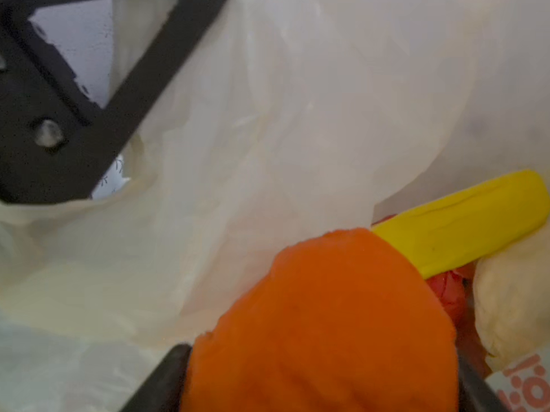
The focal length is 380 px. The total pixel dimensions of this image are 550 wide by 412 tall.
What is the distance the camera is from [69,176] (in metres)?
0.100

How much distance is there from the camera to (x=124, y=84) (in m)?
0.102

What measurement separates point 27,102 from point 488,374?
219 mm

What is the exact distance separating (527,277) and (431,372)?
13.2 cm

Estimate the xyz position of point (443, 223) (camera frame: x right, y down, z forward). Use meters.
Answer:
(0.086, 0.008, 0.188)

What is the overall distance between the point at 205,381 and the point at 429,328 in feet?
0.156

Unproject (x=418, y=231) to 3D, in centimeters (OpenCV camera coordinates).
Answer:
(7.4, 1.2, 19.0)

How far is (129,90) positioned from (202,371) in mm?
67

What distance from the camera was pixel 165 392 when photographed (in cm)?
8.5

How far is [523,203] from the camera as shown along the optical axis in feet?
0.606

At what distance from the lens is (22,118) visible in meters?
0.092

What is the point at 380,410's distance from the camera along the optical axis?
76 mm

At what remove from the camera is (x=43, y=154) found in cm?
9.6

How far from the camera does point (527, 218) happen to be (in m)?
0.184

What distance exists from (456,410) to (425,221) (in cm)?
12.3

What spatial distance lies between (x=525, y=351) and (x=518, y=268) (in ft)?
0.113

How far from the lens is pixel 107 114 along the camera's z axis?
0.101 meters

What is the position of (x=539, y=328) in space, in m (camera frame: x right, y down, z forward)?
(0.121, 0.052, 0.170)
